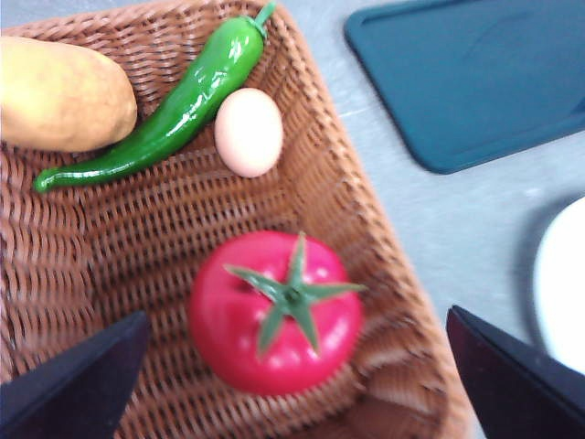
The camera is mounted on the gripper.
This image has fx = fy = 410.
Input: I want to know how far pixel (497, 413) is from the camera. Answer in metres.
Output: 0.097 metres
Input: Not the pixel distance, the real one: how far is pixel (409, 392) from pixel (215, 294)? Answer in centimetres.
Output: 10.5 centimetres
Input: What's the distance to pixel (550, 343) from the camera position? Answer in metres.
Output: 0.258 metres
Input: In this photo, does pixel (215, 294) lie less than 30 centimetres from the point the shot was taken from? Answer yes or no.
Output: Yes
